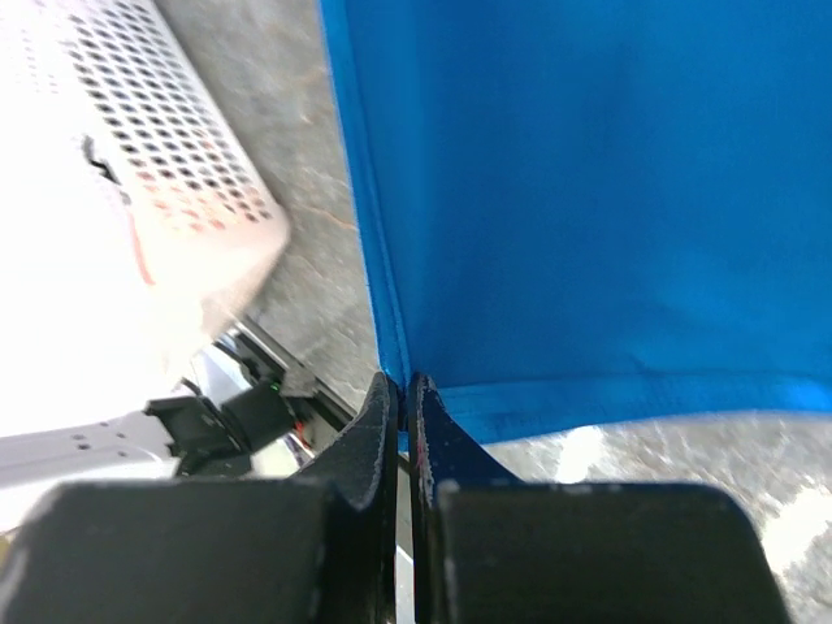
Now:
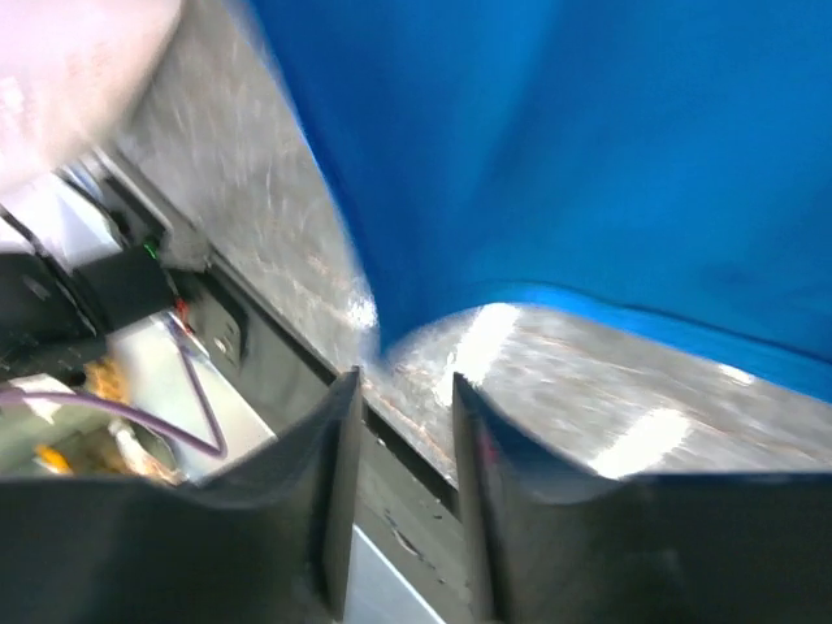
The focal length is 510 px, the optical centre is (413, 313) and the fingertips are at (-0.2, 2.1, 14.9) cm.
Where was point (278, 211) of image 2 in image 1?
[359, 351]
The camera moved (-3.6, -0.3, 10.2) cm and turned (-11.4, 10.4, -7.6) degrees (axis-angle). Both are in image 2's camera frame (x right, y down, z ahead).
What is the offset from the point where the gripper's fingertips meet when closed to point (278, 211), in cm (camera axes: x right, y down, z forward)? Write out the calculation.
In image 1: (359, 351)
Lens distortion: small
Without the rotation = (359, 351) rotated by (11.4, -10.4, 7.6) degrees = (264, 234)
Parallax in y = 234 - 211 = 23 px
Pixels from centre = 234 - 313 = -79 px
Depth = (focal length * move down - pixels from centre * move ahead) / parallax = (510 * (-0.3) - (-79) * 10.2) / 23 = (-153 - (-805.8)) / 23 = 652.8 / 23 = 28.4 cm
Right of the camera = (x - centre x) * depth / focal length = (278 - 413) * 28.4 / 510 = -7.5 cm
Down from the camera = (y - centre y) * depth / focal length = (211 - 313) * 28.4 / 510 = -5.7 cm
From the fingertips = (right, down, depth) - fingertips = (-7.5, -5.7, 28.4) - (-0.2, 2.1, 14.9) = (-7.3, -7.8, 13.5) cm
Is that point where the fingertips would close? no
